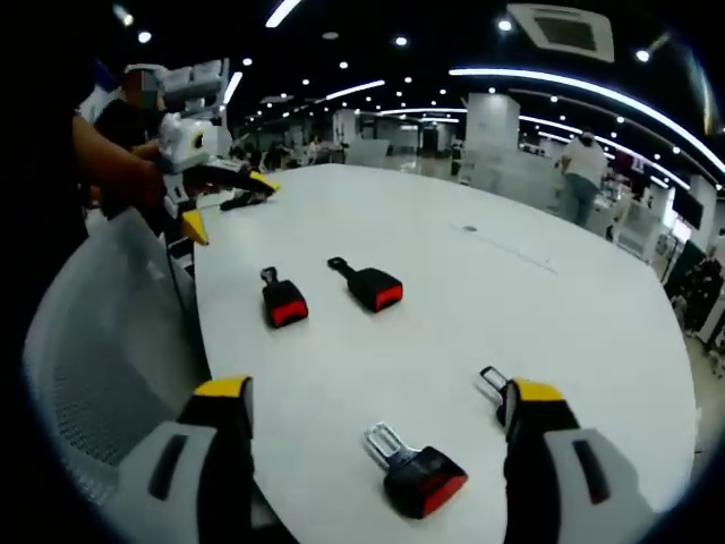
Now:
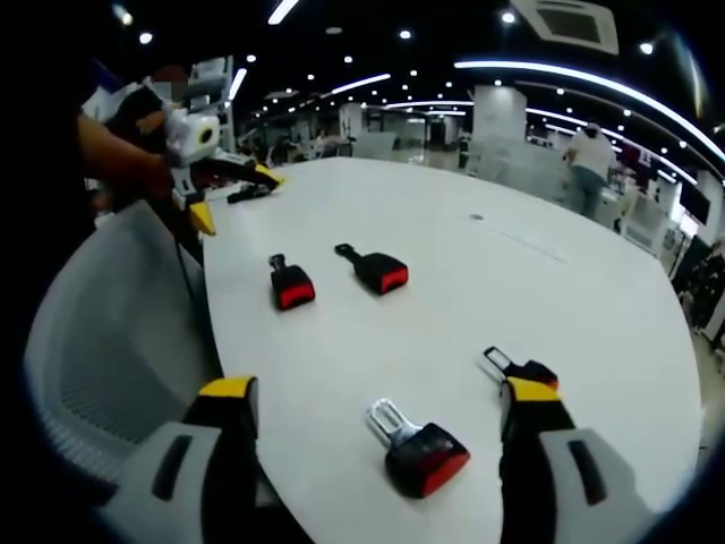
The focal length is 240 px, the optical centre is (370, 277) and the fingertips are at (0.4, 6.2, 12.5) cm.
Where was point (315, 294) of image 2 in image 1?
[308, 311]
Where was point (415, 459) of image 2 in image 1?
[413, 481]
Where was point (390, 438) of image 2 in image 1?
[388, 461]
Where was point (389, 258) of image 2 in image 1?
[383, 274]
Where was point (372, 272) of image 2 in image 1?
[366, 288]
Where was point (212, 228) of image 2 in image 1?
[205, 237]
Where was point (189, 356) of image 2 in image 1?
[179, 364]
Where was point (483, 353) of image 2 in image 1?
[479, 373]
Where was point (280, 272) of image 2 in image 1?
[272, 287]
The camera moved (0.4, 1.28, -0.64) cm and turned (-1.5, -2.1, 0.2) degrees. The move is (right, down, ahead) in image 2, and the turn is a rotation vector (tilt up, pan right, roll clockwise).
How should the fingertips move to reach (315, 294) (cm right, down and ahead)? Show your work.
Same point in image 1: (308, 311)
Lens distortion: small
With the camera's turn undone = (308, 311) rotated by (1.5, 2.1, -0.2) degrees = (318, 305)
Parallax in y = 305 - 294 = 11 px
Pixels from centre = 305 - 277 = 28 px
Depth = (focal length * move down - pixels from centre * move ahead) / parallax = (240 * 1.28 - 28 * (-0.64)) / 11 = (307.2 - (-17.92)) / 11 = 325.12 / 11 = 29.6 cm
Right of the camera: about -6.9 cm
Down from the camera: about 2.0 cm
From the fingertips = (right, down, depth) - fingertips = (-6.9, 2.0, 29.6) - (0.4, 6.2, 12.5) = (-7.3, -4.2, 17.1) cm
Would the fingertips close on that exact spot? no
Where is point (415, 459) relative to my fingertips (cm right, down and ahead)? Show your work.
Same point in image 1: (413, 481)
Lens distortion: too large to triangulate
Depth by eye: about 12.0 cm
Right of the camera: about 2.9 cm
Down from the camera: about 11.8 cm
From the fingertips = (right, down, depth) - fingertips = (2.9, 11.8, 12.0) - (0.4, 6.2, 12.5) = (2.5, 5.6, -0.5) cm
Would the fingertips close on that exact spot? no
